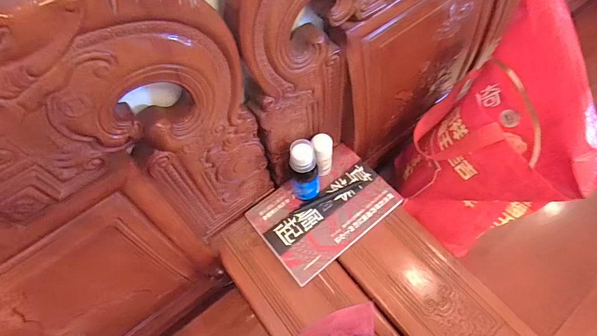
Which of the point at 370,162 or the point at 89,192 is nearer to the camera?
the point at 89,192

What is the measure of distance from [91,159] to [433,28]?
21.40 inches

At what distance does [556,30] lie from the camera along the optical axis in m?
0.472

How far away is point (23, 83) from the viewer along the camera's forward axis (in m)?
0.265

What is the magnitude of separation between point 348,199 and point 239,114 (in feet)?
0.891

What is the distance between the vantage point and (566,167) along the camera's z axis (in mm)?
483

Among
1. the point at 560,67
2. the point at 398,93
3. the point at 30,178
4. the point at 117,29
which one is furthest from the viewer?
the point at 398,93

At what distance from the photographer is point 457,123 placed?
594 mm

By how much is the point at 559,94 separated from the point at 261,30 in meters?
0.398

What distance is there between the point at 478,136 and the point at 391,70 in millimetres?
175

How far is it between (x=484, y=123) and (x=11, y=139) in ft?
1.926

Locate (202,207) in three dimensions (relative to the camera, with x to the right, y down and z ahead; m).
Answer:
(-0.146, 0.060, 0.538)

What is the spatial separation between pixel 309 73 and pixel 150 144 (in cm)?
21.6

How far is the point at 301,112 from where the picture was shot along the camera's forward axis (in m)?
0.531

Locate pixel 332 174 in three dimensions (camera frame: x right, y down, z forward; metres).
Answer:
(0.062, 0.013, 0.646)

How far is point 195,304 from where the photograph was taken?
2.272 ft

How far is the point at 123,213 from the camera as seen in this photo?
42.3 cm

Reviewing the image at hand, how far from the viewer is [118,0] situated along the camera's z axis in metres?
0.266

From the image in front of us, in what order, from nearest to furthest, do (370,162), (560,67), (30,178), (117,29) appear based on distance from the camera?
(117,29) → (30,178) → (560,67) → (370,162)

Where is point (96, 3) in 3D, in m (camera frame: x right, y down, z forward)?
(-0.146, -0.119, 0.259)

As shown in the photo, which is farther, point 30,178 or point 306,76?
point 306,76

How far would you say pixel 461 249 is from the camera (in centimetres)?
78.3

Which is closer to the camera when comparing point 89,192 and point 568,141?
point 89,192
